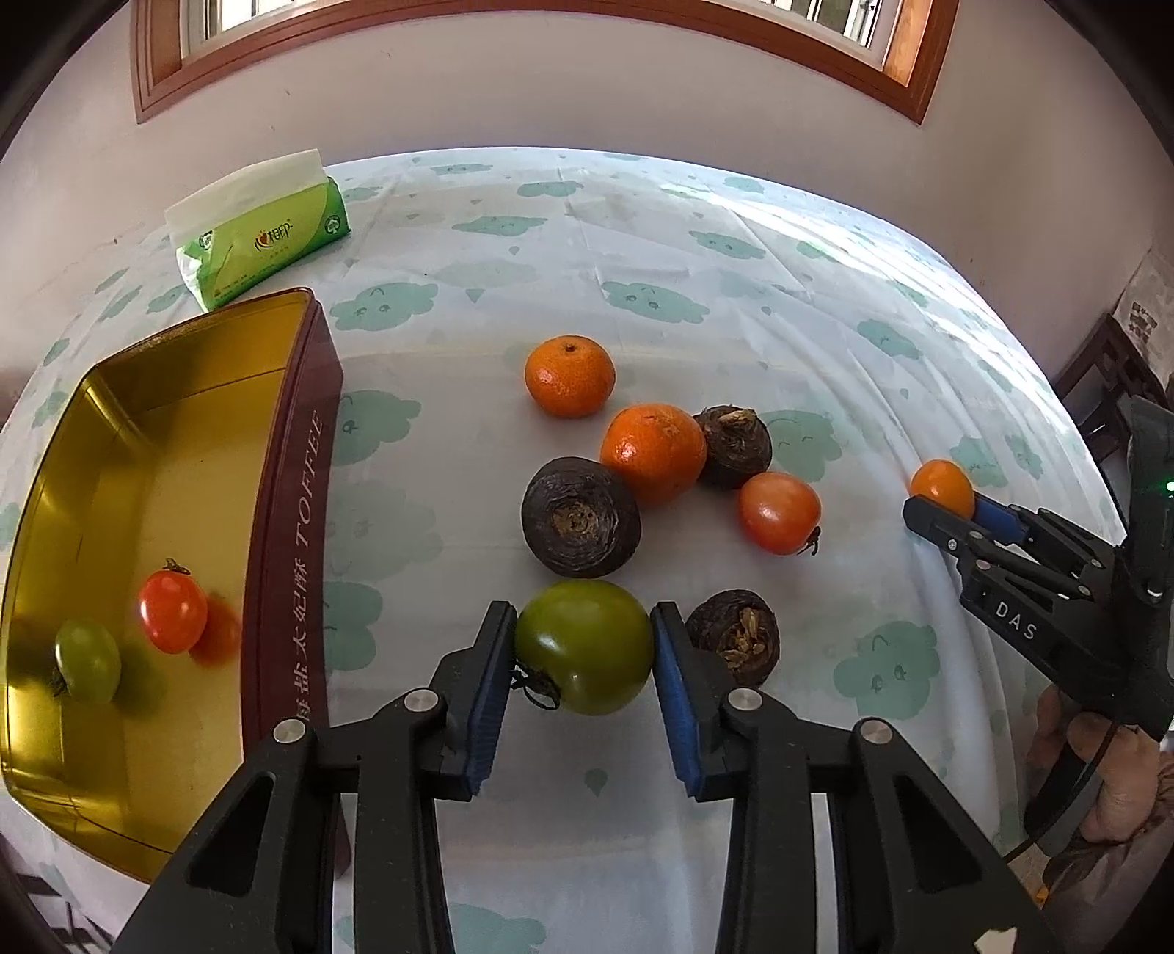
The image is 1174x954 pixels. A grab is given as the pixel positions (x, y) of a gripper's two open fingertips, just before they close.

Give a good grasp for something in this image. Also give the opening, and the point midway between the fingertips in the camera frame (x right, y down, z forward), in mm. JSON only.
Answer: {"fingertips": [[511, 394], [618, 378]], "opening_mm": 51, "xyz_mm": [-8, -51, 199]}

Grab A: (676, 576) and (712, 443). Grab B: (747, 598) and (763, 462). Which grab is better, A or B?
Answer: B

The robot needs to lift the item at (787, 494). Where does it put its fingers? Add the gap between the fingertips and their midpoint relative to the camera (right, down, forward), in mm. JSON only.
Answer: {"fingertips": [[758, 465], [778, 595]], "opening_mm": 60, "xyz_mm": [74, 11, 171]}

